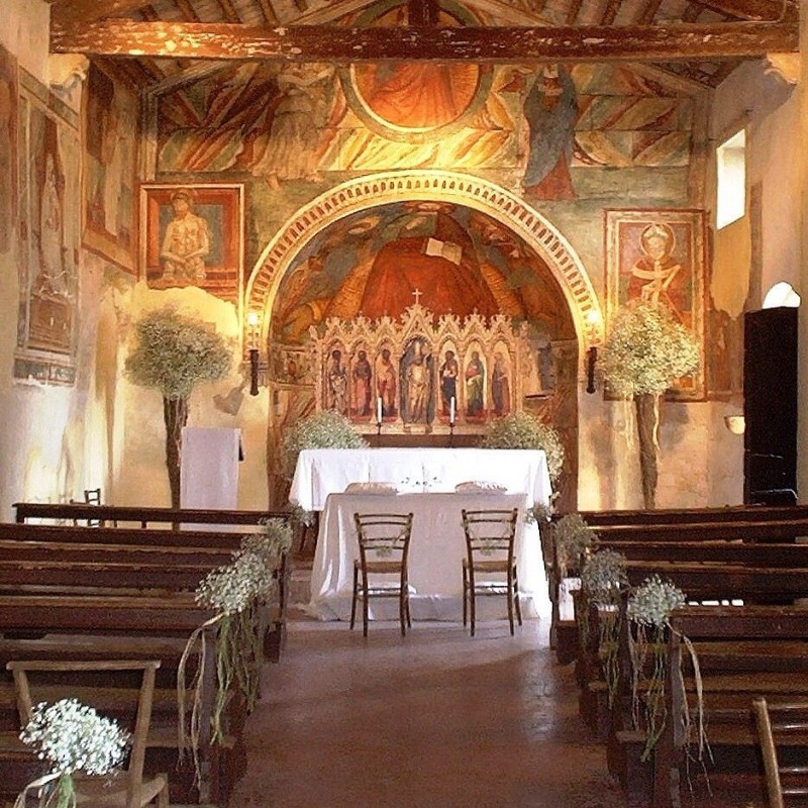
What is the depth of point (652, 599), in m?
4.926
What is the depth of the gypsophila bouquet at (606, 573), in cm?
590.6
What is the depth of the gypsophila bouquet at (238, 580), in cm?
541.0
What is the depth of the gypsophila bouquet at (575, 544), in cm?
717.2
